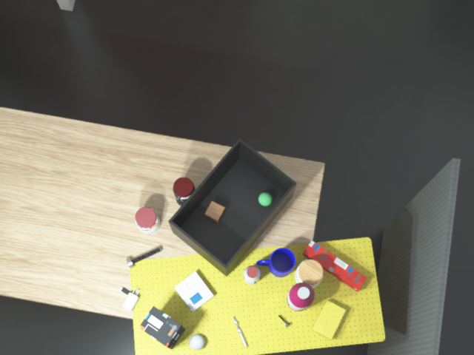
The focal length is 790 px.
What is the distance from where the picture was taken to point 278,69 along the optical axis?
3.221m

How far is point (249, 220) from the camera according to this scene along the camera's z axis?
2.272m

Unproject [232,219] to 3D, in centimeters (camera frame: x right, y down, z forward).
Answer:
(-1.2, 12.0, 227.3)

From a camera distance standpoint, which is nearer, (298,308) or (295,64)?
(298,308)

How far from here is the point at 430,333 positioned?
2003mm

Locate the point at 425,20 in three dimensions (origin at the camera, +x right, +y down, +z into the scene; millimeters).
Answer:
(782, -653, 3278)

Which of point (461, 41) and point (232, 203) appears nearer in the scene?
point (232, 203)

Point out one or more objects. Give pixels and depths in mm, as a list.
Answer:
- bottle (300, 296): 2047 mm
- box (194, 291): 2195 mm

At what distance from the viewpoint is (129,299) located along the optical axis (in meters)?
2.180

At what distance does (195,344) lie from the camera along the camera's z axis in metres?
2.147

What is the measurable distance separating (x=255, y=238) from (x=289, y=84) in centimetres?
117.3

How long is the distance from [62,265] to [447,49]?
1859 millimetres

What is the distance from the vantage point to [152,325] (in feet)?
6.641

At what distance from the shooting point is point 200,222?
227.0cm

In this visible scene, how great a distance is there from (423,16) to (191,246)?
5.374ft

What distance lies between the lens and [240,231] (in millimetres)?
2264

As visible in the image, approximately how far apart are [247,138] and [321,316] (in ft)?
3.687
